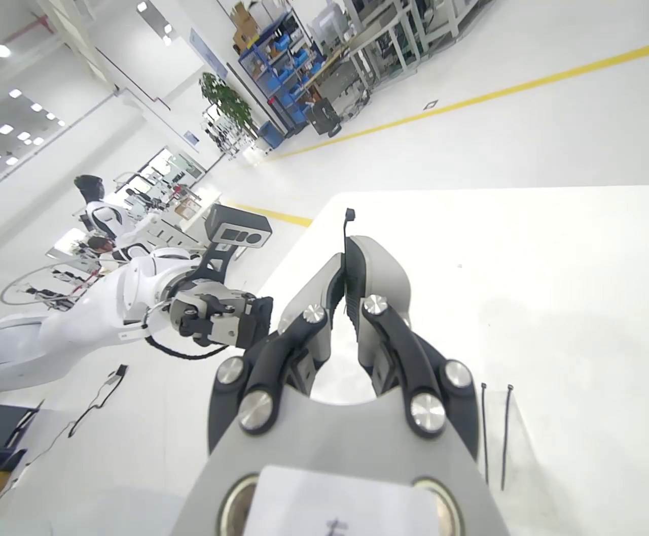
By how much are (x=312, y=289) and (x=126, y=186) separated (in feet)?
24.385

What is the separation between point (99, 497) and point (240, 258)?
2086mm

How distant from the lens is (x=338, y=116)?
3.453 meters

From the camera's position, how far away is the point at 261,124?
4743mm

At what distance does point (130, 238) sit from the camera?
218.3cm

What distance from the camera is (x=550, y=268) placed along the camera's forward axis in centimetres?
30.7

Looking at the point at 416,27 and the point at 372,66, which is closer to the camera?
the point at 416,27

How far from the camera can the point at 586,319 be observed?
258 mm

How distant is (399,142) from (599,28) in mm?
1493

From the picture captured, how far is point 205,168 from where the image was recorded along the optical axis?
597.4 cm

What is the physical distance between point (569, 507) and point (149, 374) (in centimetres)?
316.4

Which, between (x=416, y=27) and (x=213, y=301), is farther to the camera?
(x=416, y=27)

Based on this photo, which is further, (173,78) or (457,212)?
(173,78)

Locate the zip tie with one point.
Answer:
(350,215)

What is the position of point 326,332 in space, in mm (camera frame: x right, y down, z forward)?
(-7, 30, 84)

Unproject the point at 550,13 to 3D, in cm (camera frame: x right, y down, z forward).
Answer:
(184.8, -211.9, 200.3)

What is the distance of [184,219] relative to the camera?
8.709ft

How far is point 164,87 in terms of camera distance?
5353 millimetres
